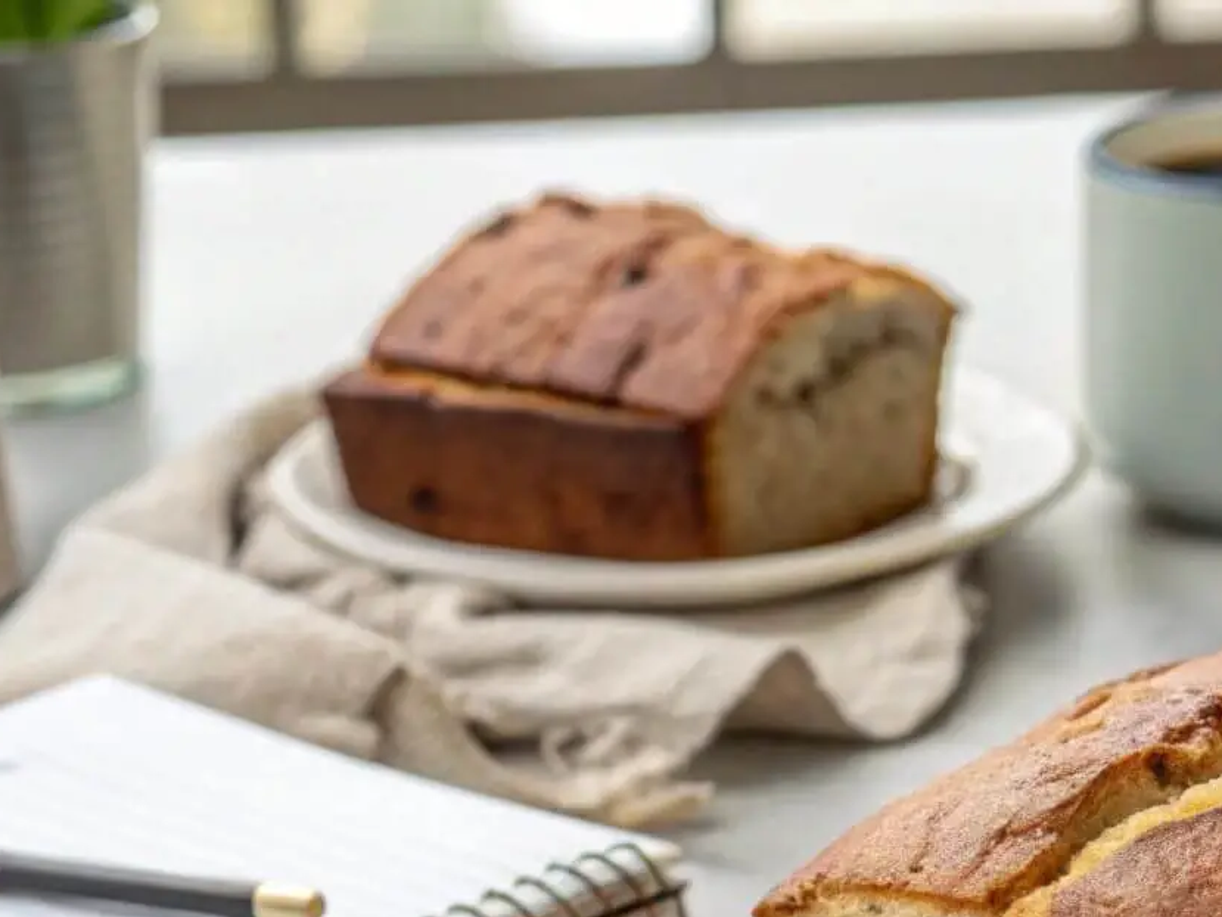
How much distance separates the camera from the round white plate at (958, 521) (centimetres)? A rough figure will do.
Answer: About 101 centimetres from the camera.
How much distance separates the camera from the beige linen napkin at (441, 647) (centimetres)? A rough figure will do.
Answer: About 96 centimetres from the camera.
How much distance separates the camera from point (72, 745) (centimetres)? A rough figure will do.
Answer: About 89 centimetres from the camera.
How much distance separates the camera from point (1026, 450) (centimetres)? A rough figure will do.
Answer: About 106 centimetres from the camera.
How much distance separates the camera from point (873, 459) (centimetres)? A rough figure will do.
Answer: About 102 centimetres from the camera.
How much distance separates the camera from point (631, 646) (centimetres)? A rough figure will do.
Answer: About 95 centimetres from the camera.
